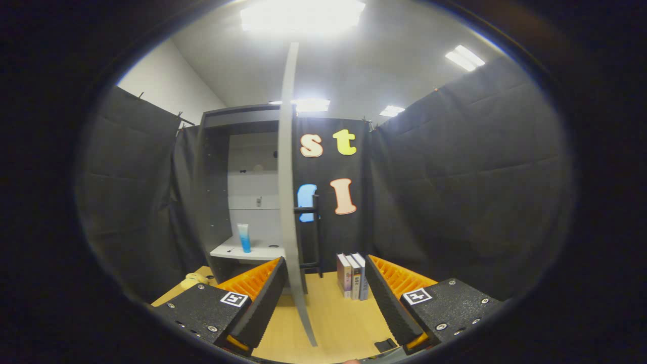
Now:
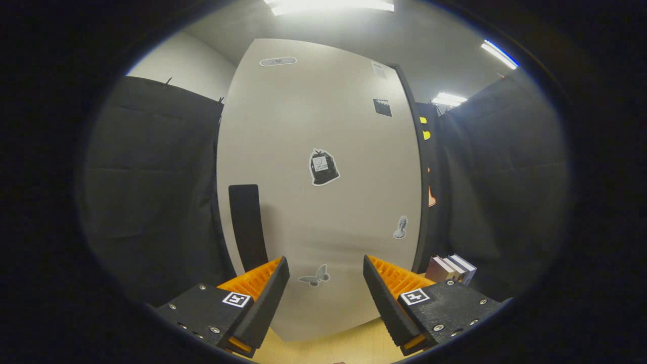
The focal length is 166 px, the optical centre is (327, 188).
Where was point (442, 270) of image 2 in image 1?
[341, 265]
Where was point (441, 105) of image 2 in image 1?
[375, 121]
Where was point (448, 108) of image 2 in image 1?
[379, 124]
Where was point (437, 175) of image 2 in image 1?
[359, 185]
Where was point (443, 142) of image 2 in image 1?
[368, 155]
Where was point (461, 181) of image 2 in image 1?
[381, 190]
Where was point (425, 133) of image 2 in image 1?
[352, 148]
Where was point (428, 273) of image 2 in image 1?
[338, 268]
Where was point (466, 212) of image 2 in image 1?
[386, 217]
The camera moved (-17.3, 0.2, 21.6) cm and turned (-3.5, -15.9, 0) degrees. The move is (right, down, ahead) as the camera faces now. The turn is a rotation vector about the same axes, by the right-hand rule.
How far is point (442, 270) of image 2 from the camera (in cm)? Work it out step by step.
Same point in image 1: (341, 265)
Lens distortion: too large to triangulate
Depth ≈ 41.9 cm
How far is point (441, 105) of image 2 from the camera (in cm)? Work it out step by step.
Same point in image 1: (375, 121)
Lens distortion: too large to triangulate
Depth ≈ 103.1 cm
